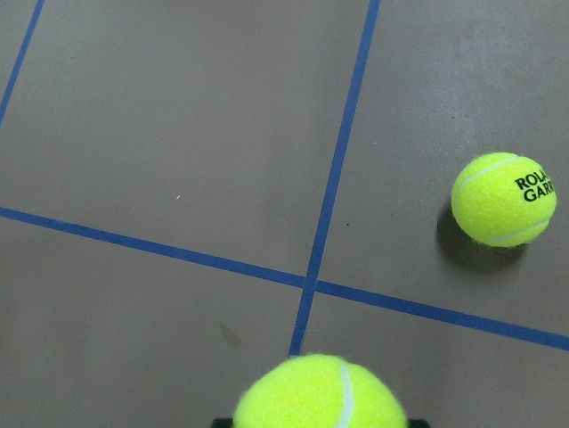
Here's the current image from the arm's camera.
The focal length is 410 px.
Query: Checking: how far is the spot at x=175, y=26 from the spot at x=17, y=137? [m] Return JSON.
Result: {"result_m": 0.219}
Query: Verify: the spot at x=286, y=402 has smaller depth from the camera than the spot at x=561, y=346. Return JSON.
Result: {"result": true}
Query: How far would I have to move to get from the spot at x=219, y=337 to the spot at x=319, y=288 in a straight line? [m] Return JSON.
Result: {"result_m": 0.100}
